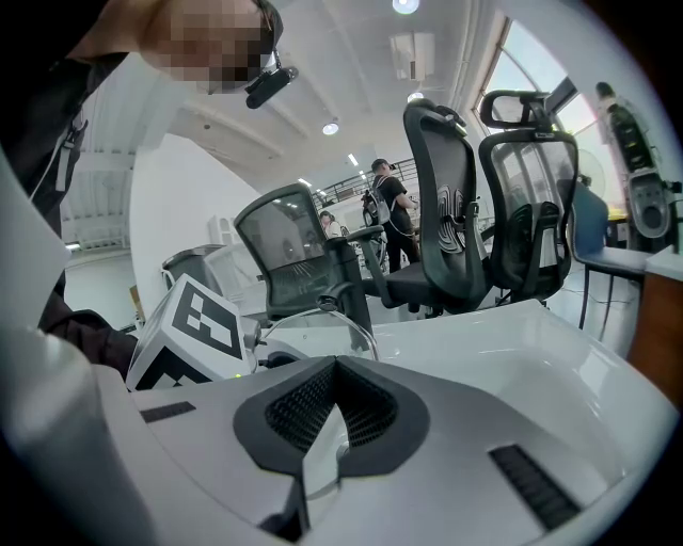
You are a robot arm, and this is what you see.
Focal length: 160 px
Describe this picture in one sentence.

A fisheye view from a gripper in a bright white indoor space shows several mesh-backed chairs, a person with a blurred face leaning in at the upper left, and a person wearing a backpack in the background.

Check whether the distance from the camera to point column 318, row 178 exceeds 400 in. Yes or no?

No

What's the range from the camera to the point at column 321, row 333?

14.0 in

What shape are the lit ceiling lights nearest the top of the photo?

Round

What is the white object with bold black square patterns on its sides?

It is a box-like block with printed black-and-white marker patterns on it.

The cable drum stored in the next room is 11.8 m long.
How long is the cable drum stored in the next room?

11.8 m

